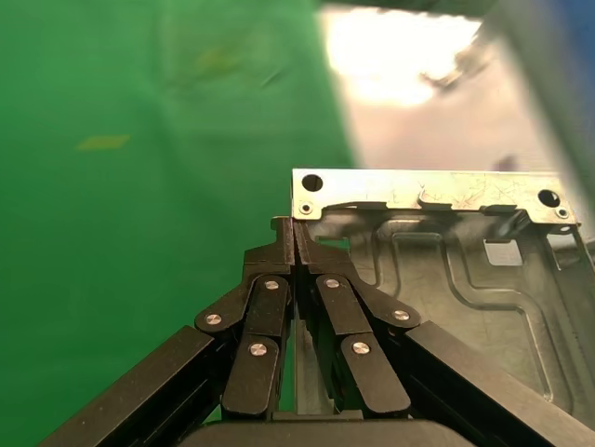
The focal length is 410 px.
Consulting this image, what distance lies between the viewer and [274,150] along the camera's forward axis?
21.25 inches

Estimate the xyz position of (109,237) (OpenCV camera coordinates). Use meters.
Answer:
(-0.208, 0.016, 0.434)

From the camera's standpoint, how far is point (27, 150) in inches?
17.84

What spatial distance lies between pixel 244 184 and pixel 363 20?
1.313ft

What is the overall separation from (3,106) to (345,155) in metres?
0.437

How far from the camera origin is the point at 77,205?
1.441 feet

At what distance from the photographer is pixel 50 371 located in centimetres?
36.0

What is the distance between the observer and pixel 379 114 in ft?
2.041

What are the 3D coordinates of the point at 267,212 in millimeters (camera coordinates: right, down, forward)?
(-38, -13, 498)

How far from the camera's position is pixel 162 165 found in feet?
1.604

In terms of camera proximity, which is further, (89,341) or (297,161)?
(297,161)

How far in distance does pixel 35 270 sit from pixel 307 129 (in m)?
0.374

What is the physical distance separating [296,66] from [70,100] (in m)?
0.319

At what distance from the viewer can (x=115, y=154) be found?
18.87 inches

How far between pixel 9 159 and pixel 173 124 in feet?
0.635

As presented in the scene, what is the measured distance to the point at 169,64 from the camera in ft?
1.828

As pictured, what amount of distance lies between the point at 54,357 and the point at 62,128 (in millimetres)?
273

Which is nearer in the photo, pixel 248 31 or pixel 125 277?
pixel 125 277

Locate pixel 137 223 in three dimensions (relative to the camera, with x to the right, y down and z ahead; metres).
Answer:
(-0.183, 0.001, 0.449)

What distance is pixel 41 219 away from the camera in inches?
16.64

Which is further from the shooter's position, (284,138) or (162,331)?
(284,138)
